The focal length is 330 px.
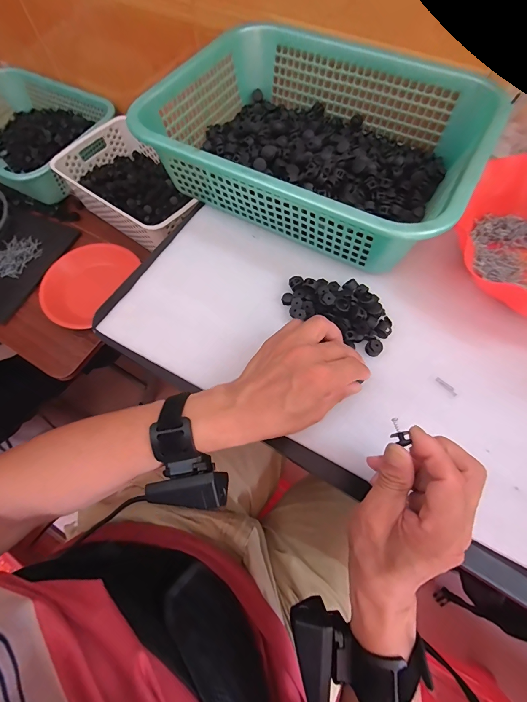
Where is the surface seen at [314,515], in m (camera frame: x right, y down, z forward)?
(0.072, 0.230, 0.461)

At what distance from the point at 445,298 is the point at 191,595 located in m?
0.402

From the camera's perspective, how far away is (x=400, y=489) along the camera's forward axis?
239mm

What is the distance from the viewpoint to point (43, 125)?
2.676ft

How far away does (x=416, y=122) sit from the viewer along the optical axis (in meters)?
0.459

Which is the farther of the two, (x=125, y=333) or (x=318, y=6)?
(x=318, y=6)

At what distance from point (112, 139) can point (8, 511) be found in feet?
2.536

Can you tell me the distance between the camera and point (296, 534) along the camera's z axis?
0.456 m

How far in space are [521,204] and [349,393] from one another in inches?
13.06

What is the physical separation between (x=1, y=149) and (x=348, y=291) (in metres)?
0.998

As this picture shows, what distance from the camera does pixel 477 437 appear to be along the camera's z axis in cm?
31.8

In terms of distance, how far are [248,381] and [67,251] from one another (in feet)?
1.959

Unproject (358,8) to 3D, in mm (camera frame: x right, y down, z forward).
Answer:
(122, -440, 423)

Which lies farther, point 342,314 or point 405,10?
point 405,10

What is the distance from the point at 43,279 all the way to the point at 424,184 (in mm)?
683

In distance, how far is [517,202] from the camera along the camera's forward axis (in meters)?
0.404

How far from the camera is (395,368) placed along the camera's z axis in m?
0.351

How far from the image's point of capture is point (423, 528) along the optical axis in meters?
0.214

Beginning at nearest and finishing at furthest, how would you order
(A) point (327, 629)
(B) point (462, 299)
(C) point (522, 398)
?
(A) point (327, 629) < (C) point (522, 398) < (B) point (462, 299)

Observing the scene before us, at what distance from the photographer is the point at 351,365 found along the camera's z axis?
28.8 centimetres

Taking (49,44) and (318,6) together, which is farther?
(49,44)

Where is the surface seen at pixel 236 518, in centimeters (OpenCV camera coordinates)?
(-3.4, 21.1, 41.3)

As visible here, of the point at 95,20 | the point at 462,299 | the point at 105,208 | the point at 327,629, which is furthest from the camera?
the point at 95,20
